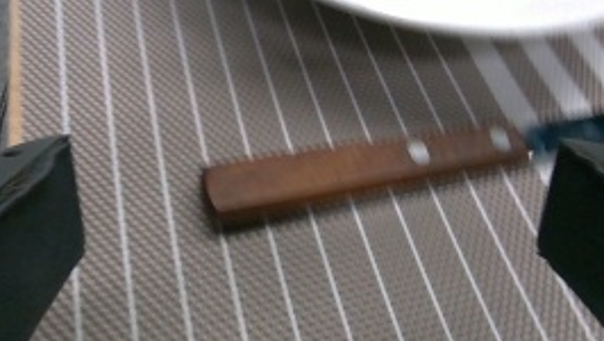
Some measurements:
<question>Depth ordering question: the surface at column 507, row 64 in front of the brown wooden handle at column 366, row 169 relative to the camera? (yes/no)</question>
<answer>no</answer>
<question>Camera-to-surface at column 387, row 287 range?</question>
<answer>132mm</answer>
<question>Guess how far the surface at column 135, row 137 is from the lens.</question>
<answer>143mm</answer>
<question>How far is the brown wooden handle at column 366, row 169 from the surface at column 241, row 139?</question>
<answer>38mm</answer>
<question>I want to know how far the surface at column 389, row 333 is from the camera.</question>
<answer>127mm</answer>
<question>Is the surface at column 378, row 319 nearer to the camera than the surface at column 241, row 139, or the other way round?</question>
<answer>the surface at column 378, row 319</answer>
